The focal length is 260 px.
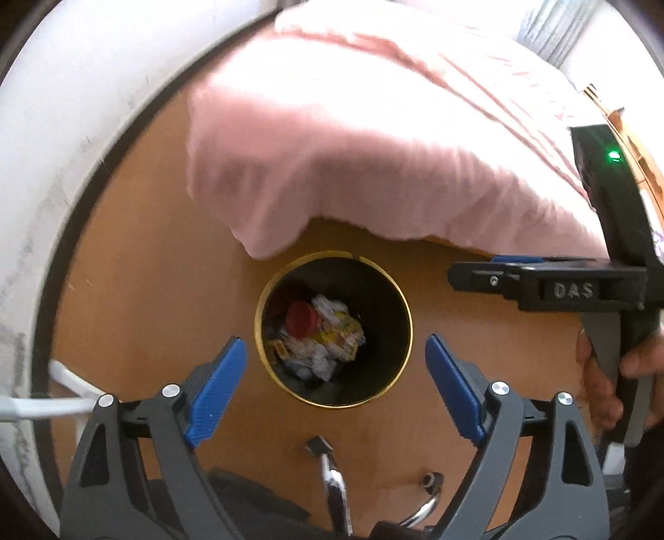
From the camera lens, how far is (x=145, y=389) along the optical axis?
45.1 cm

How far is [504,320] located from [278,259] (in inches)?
29.61

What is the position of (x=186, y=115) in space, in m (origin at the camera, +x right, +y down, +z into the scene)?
(-0.598, -0.628, 0.768)

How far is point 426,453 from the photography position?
53.3 cm

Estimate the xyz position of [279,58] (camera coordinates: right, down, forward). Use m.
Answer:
(-0.096, -0.372, 0.327)

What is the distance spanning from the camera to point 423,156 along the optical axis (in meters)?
0.287

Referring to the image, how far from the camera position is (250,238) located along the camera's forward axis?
39.8 cm

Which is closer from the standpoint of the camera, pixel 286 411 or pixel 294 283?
pixel 294 283

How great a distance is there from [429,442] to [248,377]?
0.509 meters

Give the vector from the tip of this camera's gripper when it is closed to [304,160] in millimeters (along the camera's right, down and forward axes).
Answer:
(-33, -159, 139)

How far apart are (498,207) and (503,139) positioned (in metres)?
0.204

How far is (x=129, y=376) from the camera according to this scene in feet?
1.469

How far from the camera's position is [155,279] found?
1.810 feet

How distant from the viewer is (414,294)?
2.230ft

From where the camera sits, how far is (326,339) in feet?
1.737

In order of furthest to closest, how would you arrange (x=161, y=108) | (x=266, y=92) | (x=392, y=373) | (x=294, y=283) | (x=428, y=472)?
(x=161, y=108)
(x=428, y=472)
(x=294, y=283)
(x=392, y=373)
(x=266, y=92)

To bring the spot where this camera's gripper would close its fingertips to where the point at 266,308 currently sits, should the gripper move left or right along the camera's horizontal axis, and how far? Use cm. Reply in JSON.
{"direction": "left", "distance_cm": 9.7}

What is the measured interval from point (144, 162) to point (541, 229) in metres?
1.166

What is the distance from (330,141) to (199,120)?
187 millimetres

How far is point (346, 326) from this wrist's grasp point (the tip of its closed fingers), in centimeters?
40.8

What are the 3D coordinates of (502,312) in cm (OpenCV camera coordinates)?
(57.5, 14.3, 72.2)

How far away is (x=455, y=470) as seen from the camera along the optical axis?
523mm

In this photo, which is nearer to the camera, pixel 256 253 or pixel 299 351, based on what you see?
pixel 256 253

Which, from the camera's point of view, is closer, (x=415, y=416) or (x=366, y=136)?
(x=366, y=136)

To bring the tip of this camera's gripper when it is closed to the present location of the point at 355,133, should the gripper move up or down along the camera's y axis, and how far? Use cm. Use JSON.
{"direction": "up", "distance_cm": 19.2}

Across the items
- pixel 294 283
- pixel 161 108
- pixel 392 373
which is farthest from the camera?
pixel 161 108

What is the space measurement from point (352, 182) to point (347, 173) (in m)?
0.022
